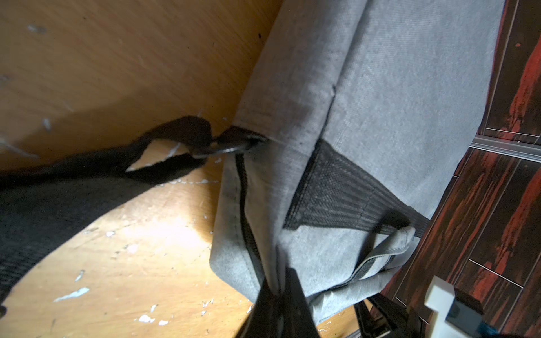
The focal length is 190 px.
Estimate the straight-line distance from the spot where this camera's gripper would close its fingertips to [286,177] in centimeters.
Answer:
5.0

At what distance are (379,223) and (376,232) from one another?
0.02 metres

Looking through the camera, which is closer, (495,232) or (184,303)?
(184,303)

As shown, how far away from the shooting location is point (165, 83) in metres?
0.09

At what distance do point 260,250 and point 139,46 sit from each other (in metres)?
0.10

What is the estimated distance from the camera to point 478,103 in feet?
0.75

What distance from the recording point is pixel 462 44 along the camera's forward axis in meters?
0.14

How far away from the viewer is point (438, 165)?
0.23 m

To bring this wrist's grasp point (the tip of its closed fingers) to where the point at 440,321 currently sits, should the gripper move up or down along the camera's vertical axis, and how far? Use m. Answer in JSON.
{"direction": "down", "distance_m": 0.109}

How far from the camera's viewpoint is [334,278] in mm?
170

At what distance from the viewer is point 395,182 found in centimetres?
16.0

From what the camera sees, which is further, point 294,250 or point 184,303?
point 184,303

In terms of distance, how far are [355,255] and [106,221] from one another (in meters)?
0.19

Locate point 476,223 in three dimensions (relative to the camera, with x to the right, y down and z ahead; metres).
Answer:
(0.642, 0.161, 0.593)

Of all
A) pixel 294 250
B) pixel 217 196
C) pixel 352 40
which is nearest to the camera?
pixel 352 40

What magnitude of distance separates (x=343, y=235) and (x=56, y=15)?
0.17 m

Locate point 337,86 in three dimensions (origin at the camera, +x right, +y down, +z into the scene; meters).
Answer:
(0.026, -0.031, 0.077)

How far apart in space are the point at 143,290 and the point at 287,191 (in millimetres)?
116

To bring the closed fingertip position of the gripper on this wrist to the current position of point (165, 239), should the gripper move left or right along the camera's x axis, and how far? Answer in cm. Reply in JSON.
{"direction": "left", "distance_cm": 6.7}

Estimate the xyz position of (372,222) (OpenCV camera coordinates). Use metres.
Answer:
(0.087, 0.044, 0.166)

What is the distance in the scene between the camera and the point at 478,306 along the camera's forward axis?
21.1cm

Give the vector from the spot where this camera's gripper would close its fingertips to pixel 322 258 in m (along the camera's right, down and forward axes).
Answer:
(0.034, 0.007, 0.033)

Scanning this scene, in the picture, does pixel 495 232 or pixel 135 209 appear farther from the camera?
pixel 495 232

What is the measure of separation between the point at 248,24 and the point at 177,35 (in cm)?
4.0

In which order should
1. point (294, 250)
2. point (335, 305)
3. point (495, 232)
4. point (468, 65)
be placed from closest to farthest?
point (294, 250) < point (468, 65) < point (335, 305) < point (495, 232)

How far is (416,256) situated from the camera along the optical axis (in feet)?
2.15

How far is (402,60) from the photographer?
0.318 ft
